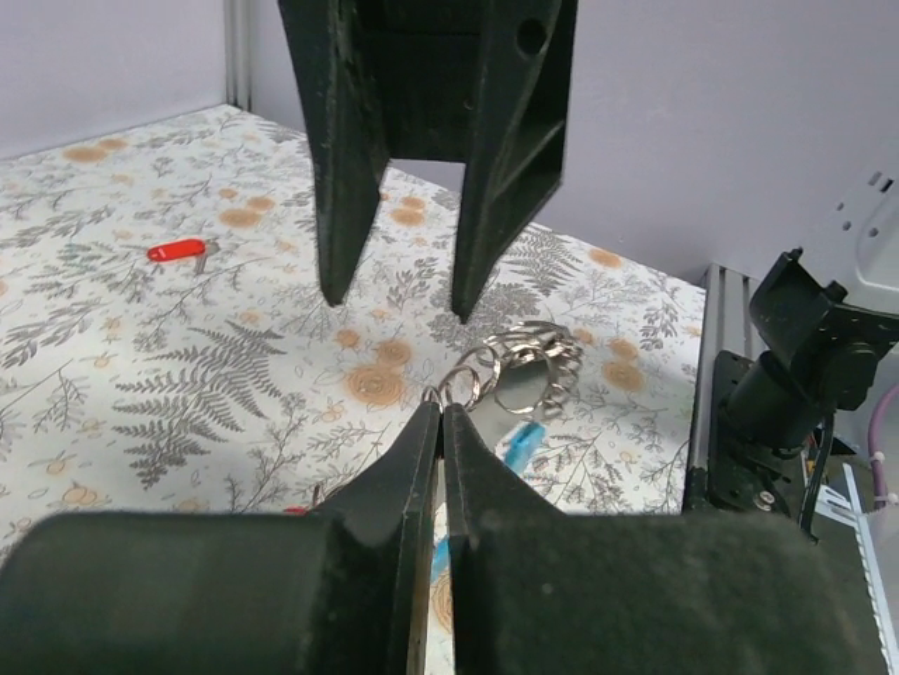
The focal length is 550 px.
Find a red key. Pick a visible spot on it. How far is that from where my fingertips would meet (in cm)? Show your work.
Where the fingertips would meet: at (438, 413), depth: about 14.9 cm
Red key: at (188, 246), depth: about 49.1 cm
Ahead = object depth - fingertip depth = 49.1 - 14.9 = 34.2 cm
Right of the fingertips: about -23.5 cm
Down from the fingertips: about -10.7 cm
Distance = sqrt(ahead^2 + right^2 + down^2) = sqrt(34.2^2 + (-23.5)^2 + (-10.7)^2) = 42.9 cm
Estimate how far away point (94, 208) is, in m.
0.514
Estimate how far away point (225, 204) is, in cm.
57.0
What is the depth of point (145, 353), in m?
0.387
